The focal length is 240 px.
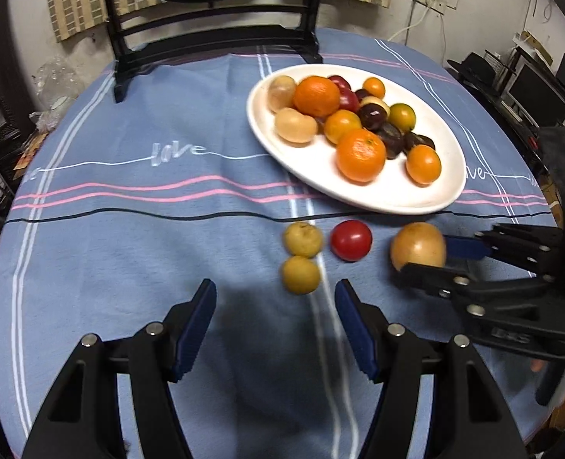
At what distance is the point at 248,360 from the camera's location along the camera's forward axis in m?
0.14

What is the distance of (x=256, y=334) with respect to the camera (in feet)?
0.49

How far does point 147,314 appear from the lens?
0.14m

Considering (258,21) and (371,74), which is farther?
(258,21)

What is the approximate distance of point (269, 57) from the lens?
35.3 cm

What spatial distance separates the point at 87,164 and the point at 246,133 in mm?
195

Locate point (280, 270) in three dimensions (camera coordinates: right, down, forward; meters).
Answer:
(-0.002, 0.029, 0.171)

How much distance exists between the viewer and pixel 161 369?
5.8cm

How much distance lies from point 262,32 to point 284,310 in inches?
17.00

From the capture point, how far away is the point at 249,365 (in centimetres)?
13.7

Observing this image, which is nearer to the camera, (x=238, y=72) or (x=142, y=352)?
(x=142, y=352)

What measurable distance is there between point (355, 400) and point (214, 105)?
0.33 meters

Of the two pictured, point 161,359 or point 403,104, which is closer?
point 161,359

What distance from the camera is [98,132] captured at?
8.99 inches

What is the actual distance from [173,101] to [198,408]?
336mm

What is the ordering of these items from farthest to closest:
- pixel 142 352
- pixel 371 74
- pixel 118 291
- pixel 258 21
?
pixel 258 21
pixel 371 74
pixel 118 291
pixel 142 352

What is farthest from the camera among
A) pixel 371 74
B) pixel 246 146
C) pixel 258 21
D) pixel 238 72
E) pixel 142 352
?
pixel 258 21

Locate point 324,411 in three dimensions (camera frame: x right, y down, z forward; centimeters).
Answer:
(2.9, 12.3, 12.4)

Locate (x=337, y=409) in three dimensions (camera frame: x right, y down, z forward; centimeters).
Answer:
(3.8, 12.3, 12.5)

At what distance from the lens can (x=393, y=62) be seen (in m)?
0.37

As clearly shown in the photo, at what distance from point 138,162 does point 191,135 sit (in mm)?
65

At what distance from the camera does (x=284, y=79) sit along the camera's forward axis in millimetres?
217

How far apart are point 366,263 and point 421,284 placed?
5.2 centimetres
